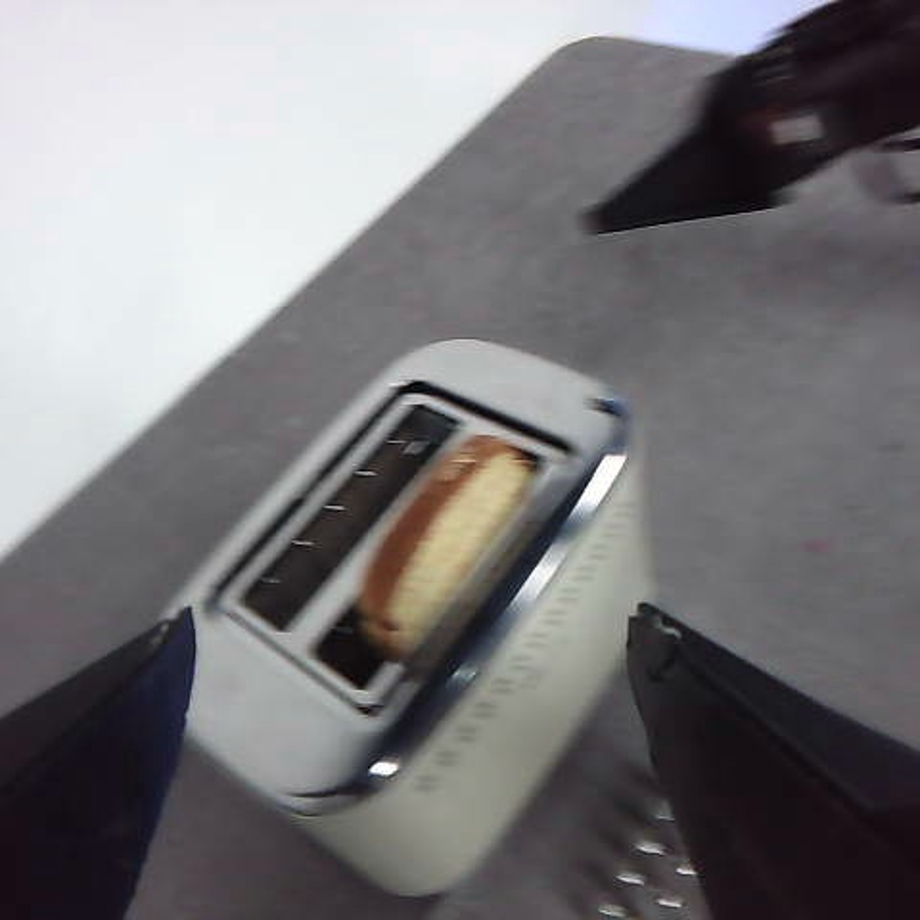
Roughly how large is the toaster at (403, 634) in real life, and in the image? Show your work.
Actual size ~ 25.3 cm
Endpoints: (270, 802), (601, 385)
Size in the image = sqrt((601 - 270)**2 + (802 - 385)**2) = 532 px
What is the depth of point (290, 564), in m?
0.443
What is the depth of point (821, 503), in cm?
57.1
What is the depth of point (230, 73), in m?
0.738
